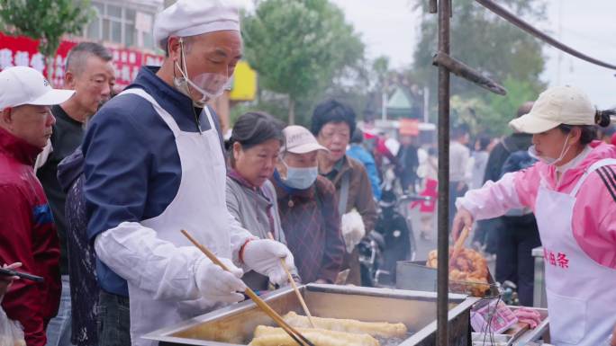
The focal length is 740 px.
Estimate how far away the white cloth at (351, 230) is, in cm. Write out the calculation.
Edges: (344, 213), (353, 250)
True size ≈ 28.3 cm
Size in the image = √((353 - 344)² + (250 - 213)²) = 38 px
Depth = focal length × true size / size in the image = 740 × 28.3 / 38 = 551.1 cm
